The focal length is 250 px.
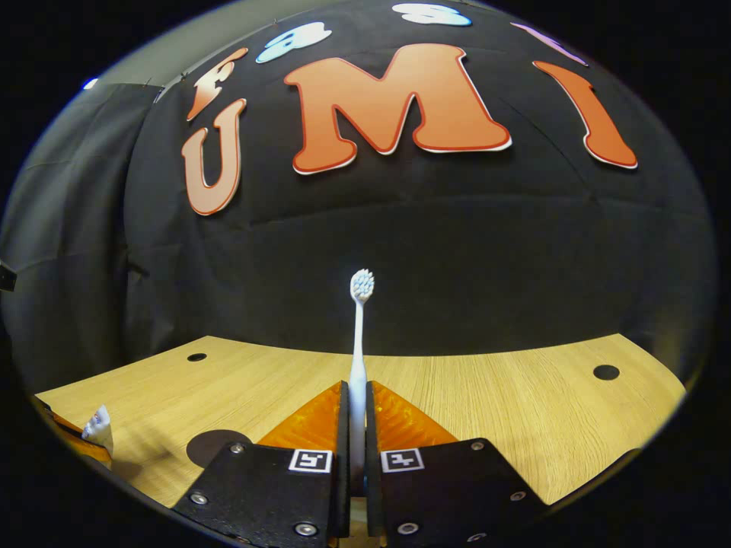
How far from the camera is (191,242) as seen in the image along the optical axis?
0.568m

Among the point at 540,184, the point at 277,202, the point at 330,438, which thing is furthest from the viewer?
the point at 277,202

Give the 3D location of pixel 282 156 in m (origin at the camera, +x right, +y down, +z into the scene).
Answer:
(-0.154, -0.258, 0.401)

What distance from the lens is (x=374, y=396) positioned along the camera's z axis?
120 mm

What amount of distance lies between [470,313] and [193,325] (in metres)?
0.786

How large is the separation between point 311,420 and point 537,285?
0.385 metres

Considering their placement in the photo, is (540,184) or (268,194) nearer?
(540,184)

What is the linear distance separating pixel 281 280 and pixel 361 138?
346 millimetres

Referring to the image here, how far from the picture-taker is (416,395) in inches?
12.35

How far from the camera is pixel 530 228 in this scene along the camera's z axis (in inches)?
11.95

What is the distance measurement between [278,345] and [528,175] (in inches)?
25.36

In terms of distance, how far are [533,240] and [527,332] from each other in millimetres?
180

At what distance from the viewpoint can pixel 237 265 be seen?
1.699ft

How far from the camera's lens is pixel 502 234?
0.322 meters

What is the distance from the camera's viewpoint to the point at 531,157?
0.264 metres

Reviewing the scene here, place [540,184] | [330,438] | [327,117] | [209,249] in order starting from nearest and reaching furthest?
[330,438], [540,184], [327,117], [209,249]

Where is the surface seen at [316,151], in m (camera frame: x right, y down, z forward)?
(-0.083, -0.247, 0.375)

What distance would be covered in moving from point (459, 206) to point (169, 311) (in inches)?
33.08

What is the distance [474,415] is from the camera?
0.240 metres

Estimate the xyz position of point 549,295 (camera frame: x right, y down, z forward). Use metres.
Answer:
(0.306, 0.038, 0.320)

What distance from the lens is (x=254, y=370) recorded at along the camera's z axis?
16.61 inches

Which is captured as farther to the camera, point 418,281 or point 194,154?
point 194,154

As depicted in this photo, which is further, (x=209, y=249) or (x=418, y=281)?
(x=209, y=249)
